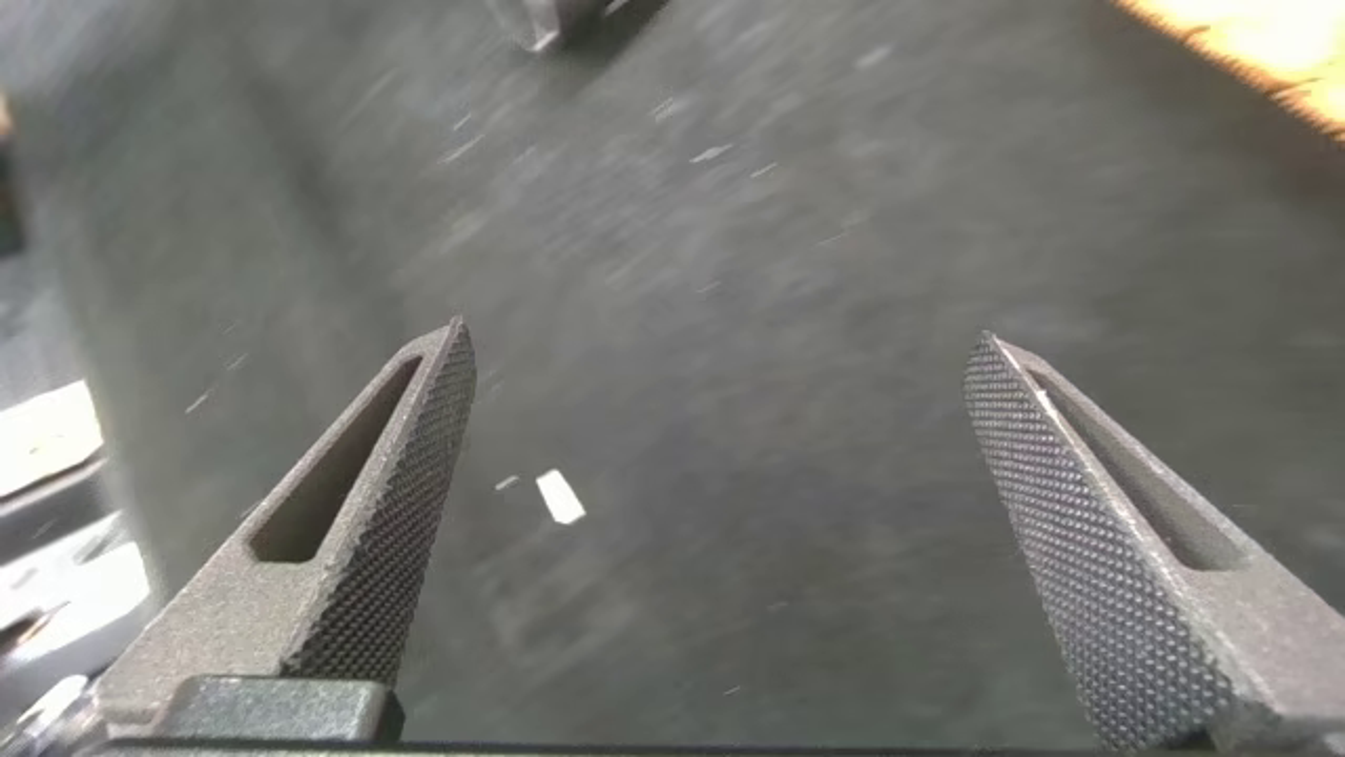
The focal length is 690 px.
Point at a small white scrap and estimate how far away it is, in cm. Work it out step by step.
Position in the image: (557, 495)
Endpoints: (546, 473), (573, 520)
Size in pixels = √((573 - 546)² + (520 - 473)²) = 54 px
True size ≈ 2.1 cm
Depth = focal length · true size / size in pixels = 690 · 2.1 / 54 = 26.8 cm
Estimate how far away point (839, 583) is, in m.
0.225
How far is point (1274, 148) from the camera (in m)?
0.219
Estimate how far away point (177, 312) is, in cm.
34.9
